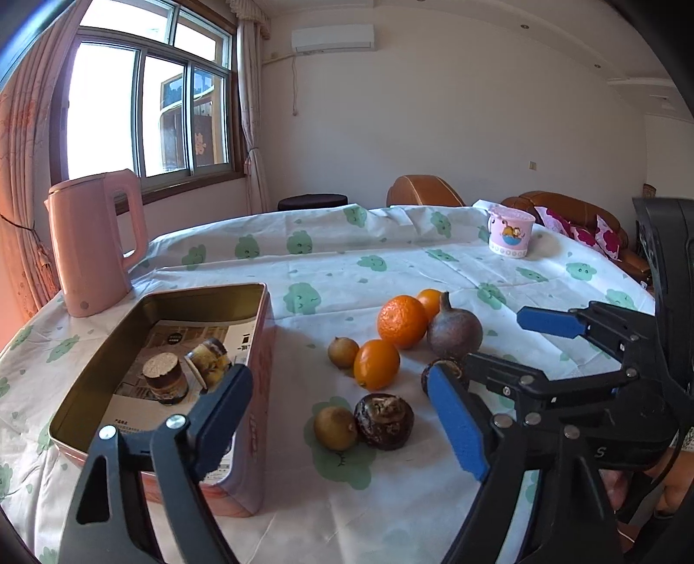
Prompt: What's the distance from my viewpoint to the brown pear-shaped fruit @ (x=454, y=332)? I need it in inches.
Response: Its depth is about 7.5 inches.

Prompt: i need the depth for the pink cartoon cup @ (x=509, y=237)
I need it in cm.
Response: Its depth is about 42.1 centimeters.

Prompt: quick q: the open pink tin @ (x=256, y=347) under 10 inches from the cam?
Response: Yes

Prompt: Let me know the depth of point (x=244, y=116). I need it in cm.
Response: About 180.3 centimeters from the camera.

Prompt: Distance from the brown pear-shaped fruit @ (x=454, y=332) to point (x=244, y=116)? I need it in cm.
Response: Roughly 243.5 centimeters in a straight line.

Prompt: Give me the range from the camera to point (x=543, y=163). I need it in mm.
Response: Its depth is about 1982 millimeters.

